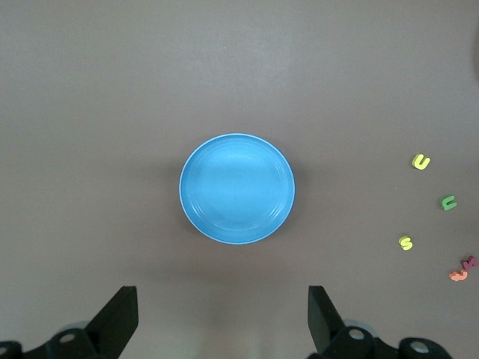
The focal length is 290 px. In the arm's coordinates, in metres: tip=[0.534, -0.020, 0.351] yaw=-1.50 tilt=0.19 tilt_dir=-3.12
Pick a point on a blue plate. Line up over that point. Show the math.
Blue plate: at (237, 189)
Where the gripper would land: (237, 162)
Offset right in the picture ≈ 0.000 m
Offset up in the picture ≈ -0.049 m
Picture right, in the arm's axes = (cos(yaw), sin(yaw)) = (cos(-1.50), sin(-1.50)) = (0.071, -0.997)
Picture up, in the arm's axes = (-sin(yaw), cos(yaw)) = (0.997, 0.071)
Move = offset right * picture right + offset up * picture up = 0.000 * (0.071, -0.997) + (-0.049) * (0.997, 0.071) = (-0.049, -0.003) m
New position = tip + move = (0.534, -0.020) + (-0.049, -0.003) = (0.485, -0.023) m
Distance to move = sqrt((-0.049)^2 + (-0.003)^2) = 0.049 m
Lined up before moving (within 0.02 m)? 0.049 >= 0.02, so no
